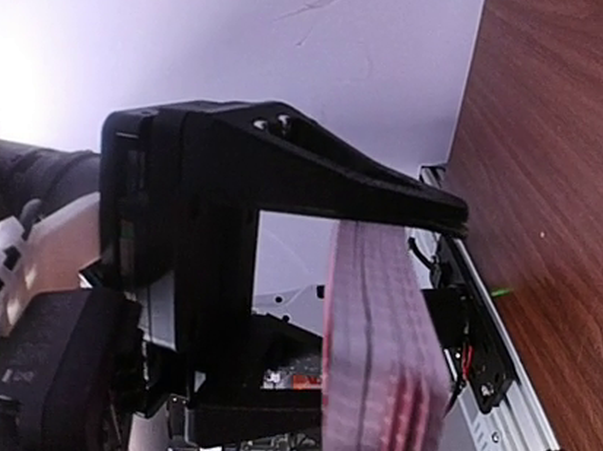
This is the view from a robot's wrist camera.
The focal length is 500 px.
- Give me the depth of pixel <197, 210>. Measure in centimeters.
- That's 13.8 cm.
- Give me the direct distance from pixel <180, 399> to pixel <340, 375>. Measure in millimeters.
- approx 101 mm
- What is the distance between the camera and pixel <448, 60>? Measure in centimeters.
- Approximately 51.5 cm.
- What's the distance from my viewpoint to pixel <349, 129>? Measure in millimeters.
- Depth: 581 mm.
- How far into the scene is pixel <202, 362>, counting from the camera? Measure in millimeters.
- Roughly 160 mm.
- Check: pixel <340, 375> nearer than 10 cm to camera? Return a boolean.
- True
